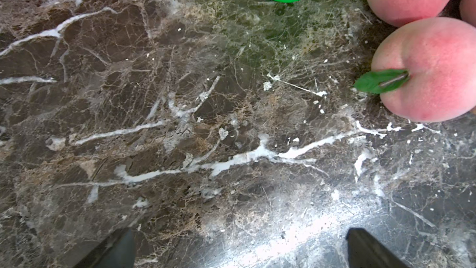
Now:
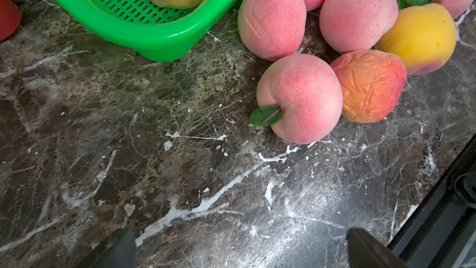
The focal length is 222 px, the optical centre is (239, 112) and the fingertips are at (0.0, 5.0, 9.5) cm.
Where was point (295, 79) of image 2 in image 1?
[445, 41]
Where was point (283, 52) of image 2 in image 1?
[419, 15]
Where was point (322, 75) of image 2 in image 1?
out of view
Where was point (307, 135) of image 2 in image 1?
[435, 110]
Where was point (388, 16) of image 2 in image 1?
out of view
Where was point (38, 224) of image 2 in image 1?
[146, 121]
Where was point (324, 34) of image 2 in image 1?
[467, 9]
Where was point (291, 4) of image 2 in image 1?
out of view
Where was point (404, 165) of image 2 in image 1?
out of view
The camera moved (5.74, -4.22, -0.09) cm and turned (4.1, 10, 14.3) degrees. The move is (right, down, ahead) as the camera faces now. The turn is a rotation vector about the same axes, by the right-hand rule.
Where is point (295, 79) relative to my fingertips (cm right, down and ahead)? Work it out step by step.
Same point in image 1: (445, 41)
Lens distortion: small
Without the rotation = (445, 41) rotated by (-4.1, -10, -14.3) degrees = (361, 28)
Parallax in x = 361 − 295 = 66 px
Pixels from centre = 361 − 239 = 122 px
Depth = (focal length × move right − pixels from centre × move ahead) / parallax = (222 × 5.74 − 122 × (-0.09)) / 66 = (1274.28 − (-10.98)) / 66 = 1285.26 / 66 = 19.5 cm
Right of the camera ≈ 4.9 cm
Down from the camera ≈ -2.7 cm
From the fingertips = (right, down, depth) − fingertips = (4.9, -2.7, 19.5) − (0.0, 5.0, 9.5) = (4.9, -7.7, 10.0) cm
If I closed now, would that point be between the fingertips? no
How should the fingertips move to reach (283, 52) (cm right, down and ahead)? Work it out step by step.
Same point in image 1: (419, 15)
Lens distortion: small
Without the rotation = (419, 15) rotated by (-4.1, -10, -14.3) degrees = (336, 11)
Parallax in x = 336 − 283 = 53 px
Pixels from centre = 336 − 239 = 97 px
Depth = (focal length × move right − pixels from centre × move ahead) / parallax = (222 × 5.74 − 97 × (-0.09)) / 53 = (1274.28 − (-8.73)) / 53 = 1283.01 / 53 = 24.2 cm
Right of the camera ≈ 4.8 cm
Down from the camera ≈ -6.1 cm
From the fingertips = (right, down, depth) − fingertips = (4.8, -6.1, 24.2) − (0.0, 5.0, 9.5) = (4.8, -11.1, 14.7) cm
If I closed now, would that point be between the fingertips? no
